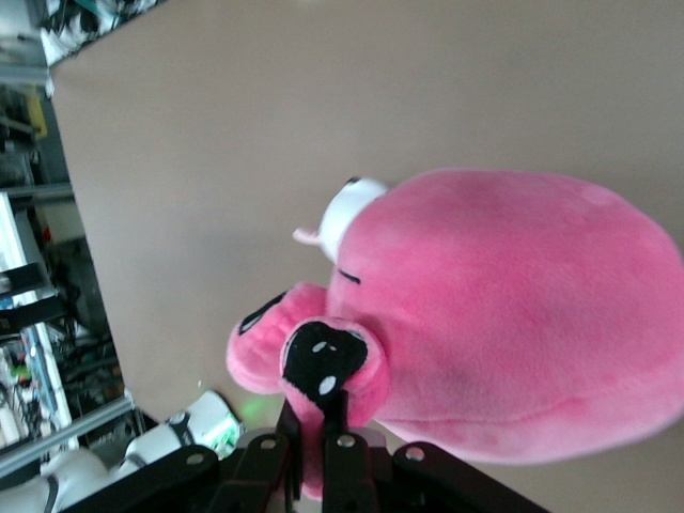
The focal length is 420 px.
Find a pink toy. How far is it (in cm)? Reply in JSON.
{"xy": [497, 317], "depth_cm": 17.3}
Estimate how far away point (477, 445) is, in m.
0.170
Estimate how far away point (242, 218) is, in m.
0.866
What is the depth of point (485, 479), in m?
0.100
